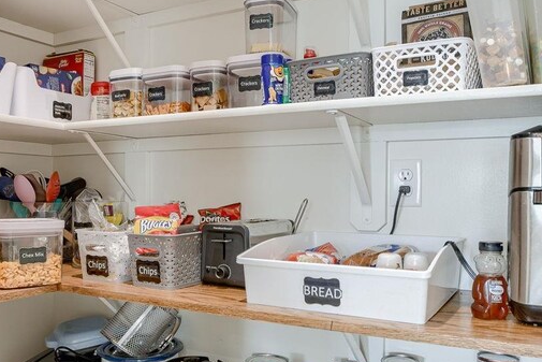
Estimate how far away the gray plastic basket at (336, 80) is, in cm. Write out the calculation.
Edges: (288, 80), (372, 74)
True size ≈ 19.5 cm
Size in the image = √((372 − 288)² + (80 − 74)²) = 84 px
Focal length ≈ 500 px
Distance from the camera = focal length × true size ÷ size in the image = 500 × 19.5 ÷ 84 = 116.1 cm
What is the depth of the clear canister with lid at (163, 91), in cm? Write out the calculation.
Edges: (166, 67), (166, 115)
True size ≈ 13.8 cm
Size in the image = 115 − 67 = 48 px
Distance from the camera = focal length × true size ÷ size in the image = 500 × 13.8 ÷ 48 = 143.8 cm
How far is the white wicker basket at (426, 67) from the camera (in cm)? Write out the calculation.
Edges: (372, 73), (477, 63)
True size ≈ 21.9 cm
Size in the image = √((477 − 372)² + (73 − 63)²) = 105 px
Distance from the camera = focal length × true size ÷ size in the image = 500 × 21.9 ÷ 105 = 104.3 cm
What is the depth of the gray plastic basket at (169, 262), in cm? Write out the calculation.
Edges: (130, 259), (201, 259)
True size ≈ 18.7 cm
Size in the image = 201 − 130 = 71 px
Distance from the camera = focal length × true size ÷ size in the image = 500 × 18.7 ÷ 71 = 131.7 cm
